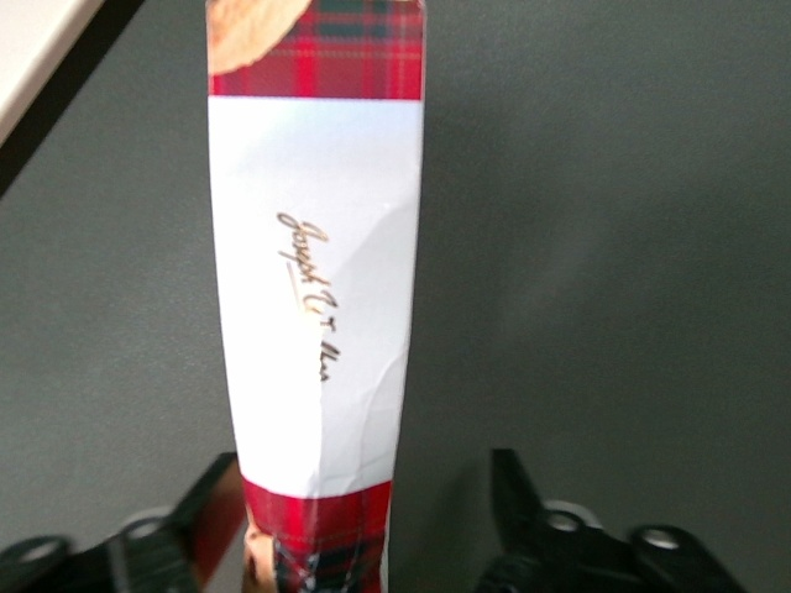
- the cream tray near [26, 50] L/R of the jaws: left
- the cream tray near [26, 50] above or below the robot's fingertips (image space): above
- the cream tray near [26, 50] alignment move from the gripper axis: 10.8 centimeters left; 13.4 centimeters up
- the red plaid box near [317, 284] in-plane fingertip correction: 0.2 centimeters left; 6.9 centimeters up
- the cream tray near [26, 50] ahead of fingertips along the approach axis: 1.4 centimeters
